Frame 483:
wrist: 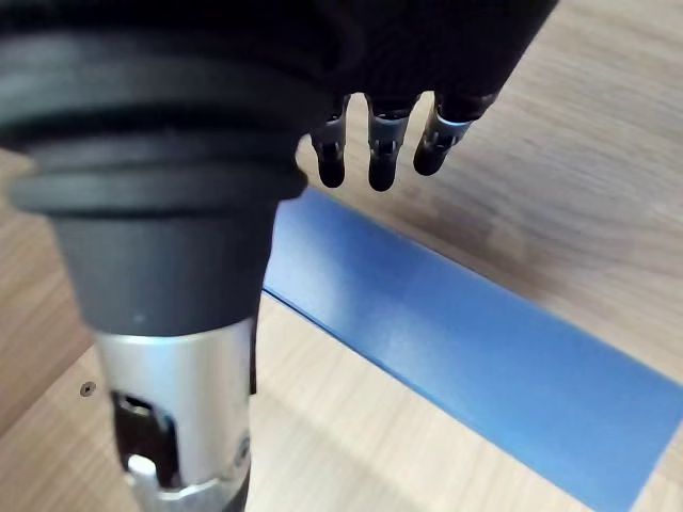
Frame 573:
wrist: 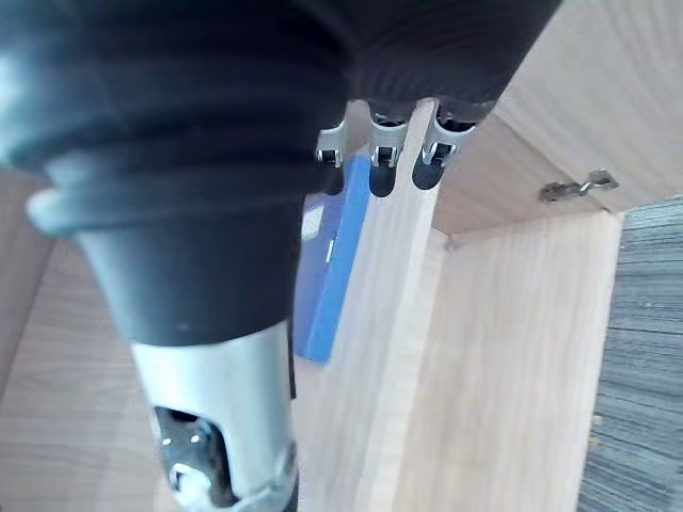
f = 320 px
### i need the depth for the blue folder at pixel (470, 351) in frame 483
13.4 centimeters.

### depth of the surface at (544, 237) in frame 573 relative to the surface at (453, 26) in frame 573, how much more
55.5 centimeters.

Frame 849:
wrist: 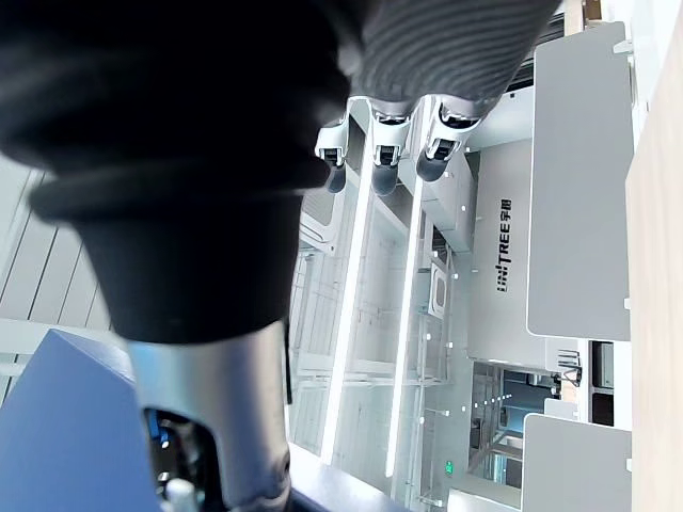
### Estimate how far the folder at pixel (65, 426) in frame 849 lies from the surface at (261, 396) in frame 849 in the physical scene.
15.9 centimeters.

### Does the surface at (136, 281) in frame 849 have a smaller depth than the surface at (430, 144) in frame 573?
Yep.

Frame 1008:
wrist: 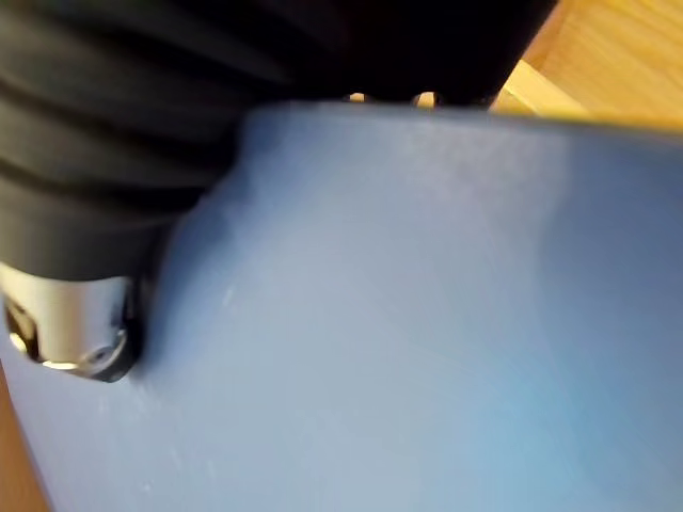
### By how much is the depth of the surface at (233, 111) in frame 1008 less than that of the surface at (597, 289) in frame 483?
14.6 centimeters.

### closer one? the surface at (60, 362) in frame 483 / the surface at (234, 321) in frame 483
The surface at (234, 321) in frame 483.

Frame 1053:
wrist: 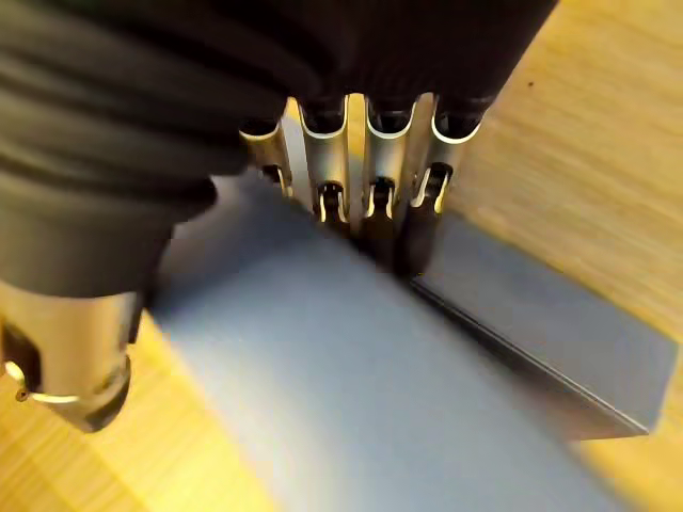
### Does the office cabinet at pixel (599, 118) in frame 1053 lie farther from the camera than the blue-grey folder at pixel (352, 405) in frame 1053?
Yep.

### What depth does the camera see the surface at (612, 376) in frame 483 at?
11.9 centimeters.

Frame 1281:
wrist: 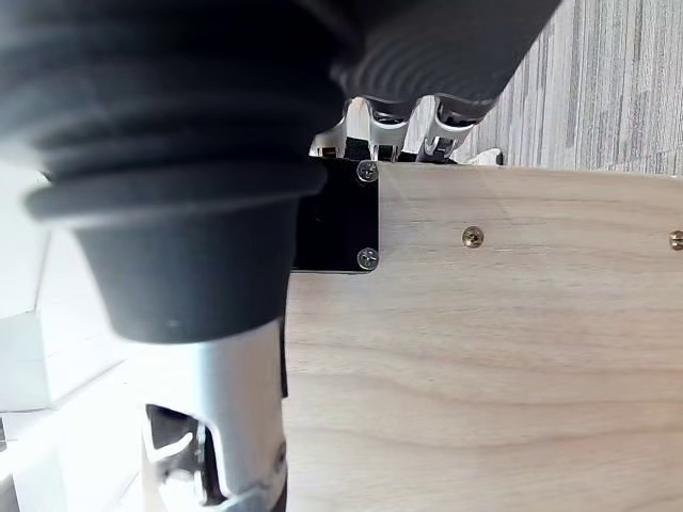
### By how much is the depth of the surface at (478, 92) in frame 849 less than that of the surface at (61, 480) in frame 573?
36.8 centimeters.

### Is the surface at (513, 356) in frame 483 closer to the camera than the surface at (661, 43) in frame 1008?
Yep.

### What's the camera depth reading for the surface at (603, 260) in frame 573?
55.3 centimeters.

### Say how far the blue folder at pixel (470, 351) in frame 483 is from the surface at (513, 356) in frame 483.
1.6 centimeters.

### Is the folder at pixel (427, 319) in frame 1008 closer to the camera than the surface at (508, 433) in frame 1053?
Yep.

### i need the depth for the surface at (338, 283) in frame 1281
14.2 centimeters.

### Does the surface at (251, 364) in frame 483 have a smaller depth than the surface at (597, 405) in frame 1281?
Yep.

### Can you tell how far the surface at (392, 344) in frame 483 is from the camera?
13.9 centimeters.

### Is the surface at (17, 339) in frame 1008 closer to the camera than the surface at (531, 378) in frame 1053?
Yep.

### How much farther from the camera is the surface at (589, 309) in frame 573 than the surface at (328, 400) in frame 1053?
47.6 centimeters.

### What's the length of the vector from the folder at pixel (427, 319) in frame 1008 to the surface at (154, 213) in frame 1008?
5.8 centimeters.

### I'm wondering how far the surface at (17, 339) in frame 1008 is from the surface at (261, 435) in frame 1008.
7.4 centimeters.

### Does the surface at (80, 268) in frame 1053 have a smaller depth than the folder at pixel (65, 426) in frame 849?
Yep.

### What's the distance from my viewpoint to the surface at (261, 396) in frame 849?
6.9 centimeters.

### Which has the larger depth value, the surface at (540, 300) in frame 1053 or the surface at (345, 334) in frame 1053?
The surface at (540, 300) in frame 1053.

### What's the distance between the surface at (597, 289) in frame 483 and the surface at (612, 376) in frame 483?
11.4 centimeters.

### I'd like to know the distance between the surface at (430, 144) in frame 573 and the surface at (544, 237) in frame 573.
58.8 centimeters.

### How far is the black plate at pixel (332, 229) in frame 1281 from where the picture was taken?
13.1 centimeters.

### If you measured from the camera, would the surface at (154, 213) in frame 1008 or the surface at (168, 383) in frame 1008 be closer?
The surface at (154, 213) in frame 1008.

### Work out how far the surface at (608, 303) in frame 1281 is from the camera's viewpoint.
14.5 centimeters.

